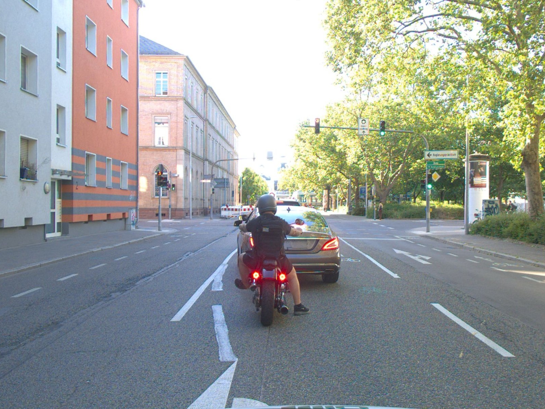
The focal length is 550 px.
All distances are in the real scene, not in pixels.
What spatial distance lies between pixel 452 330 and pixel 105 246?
15268mm

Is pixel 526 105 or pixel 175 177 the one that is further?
pixel 175 177

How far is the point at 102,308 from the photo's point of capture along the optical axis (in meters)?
8.42

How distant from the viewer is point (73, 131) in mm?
22221

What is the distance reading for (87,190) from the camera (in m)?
23.7

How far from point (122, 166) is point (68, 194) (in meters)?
6.81

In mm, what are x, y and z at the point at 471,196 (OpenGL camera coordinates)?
(11686, 418, -31837)

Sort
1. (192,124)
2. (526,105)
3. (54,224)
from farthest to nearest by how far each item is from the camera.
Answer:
1. (192,124)
2. (54,224)
3. (526,105)

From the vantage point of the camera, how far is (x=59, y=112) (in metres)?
21.5

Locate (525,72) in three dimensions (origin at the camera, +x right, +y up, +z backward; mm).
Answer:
(8353, 4137, -17798)

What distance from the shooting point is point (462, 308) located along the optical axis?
8.09 metres

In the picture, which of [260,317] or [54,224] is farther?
[54,224]

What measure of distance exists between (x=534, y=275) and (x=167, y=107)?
4050cm

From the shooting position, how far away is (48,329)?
7083mm

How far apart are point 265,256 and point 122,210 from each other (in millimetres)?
22781

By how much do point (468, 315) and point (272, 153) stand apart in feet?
147

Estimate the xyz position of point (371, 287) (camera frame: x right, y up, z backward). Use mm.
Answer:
(1824, -1448, -10030)

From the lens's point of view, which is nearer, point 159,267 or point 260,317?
point 260,317

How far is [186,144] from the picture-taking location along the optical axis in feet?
167

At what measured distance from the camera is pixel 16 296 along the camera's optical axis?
9523 mm

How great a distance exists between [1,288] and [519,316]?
8994 mm

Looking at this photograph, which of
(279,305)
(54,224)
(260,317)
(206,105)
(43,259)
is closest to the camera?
(260,317)

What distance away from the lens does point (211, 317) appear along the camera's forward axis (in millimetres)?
7480
